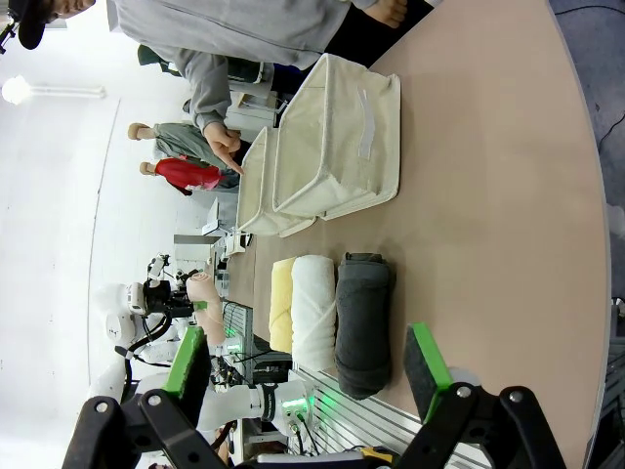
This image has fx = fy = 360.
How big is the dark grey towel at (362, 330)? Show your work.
Physical size ≈ 21.0 cm
Edges: (362, 398), (363, 254)
Size in pixels = √((363 − 362)² + (398 − 254)²) = 144 px
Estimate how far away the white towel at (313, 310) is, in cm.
67.3
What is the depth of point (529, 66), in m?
0.304
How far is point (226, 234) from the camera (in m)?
2.894
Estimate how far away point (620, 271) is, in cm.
80.7
